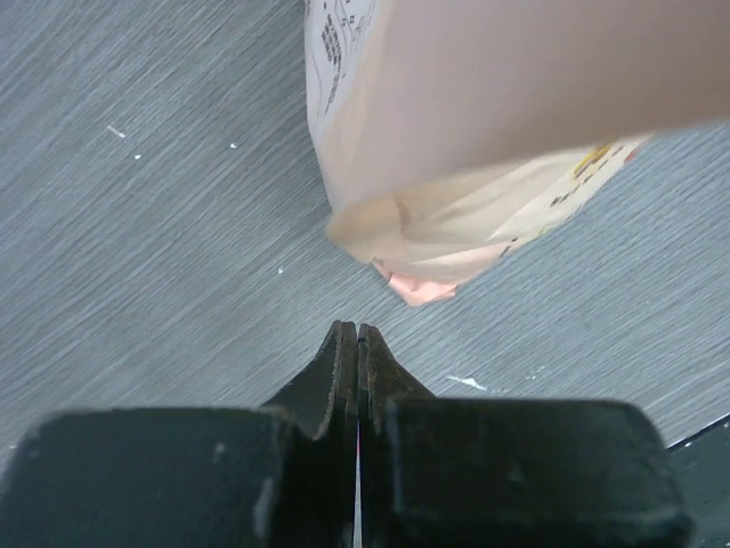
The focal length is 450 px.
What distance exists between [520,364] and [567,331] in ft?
0.104

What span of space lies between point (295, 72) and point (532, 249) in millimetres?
157

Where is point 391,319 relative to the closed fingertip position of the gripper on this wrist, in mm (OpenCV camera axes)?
(18, 6, 106)

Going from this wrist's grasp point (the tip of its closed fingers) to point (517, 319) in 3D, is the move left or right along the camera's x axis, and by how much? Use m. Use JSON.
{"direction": "right", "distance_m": 0.088}

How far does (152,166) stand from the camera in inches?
9.80

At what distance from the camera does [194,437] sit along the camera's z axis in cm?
3.2

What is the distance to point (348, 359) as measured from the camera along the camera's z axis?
0.348 feet

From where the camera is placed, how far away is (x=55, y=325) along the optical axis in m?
0.274

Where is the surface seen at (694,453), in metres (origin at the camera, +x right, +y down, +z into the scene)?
(0.190, 0.103, 0.256)

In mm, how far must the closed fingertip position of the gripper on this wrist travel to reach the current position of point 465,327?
120

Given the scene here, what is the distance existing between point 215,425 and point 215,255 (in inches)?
9.33

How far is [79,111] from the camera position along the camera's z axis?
0.808 ft

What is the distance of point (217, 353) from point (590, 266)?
21.9 centimetres

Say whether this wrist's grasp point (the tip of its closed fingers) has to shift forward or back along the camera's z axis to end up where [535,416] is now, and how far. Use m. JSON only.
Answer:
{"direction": "back", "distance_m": 0.116}

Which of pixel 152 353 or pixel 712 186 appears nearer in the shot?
pixel 712 186

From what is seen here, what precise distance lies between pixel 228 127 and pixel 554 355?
8.69 inches

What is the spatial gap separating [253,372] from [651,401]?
23.2 cm

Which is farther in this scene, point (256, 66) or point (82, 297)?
point (82, 297)

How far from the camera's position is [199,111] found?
0.791 feet

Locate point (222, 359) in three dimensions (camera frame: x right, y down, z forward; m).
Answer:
(-0.086, 0.050, 0.269)

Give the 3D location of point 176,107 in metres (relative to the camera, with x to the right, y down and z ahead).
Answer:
(-0.103, -0.092, 0.242)

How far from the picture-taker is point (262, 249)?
0.253 metres

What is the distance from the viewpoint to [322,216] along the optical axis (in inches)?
9.73

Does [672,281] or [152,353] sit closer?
[672,281]

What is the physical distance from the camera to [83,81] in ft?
0.797
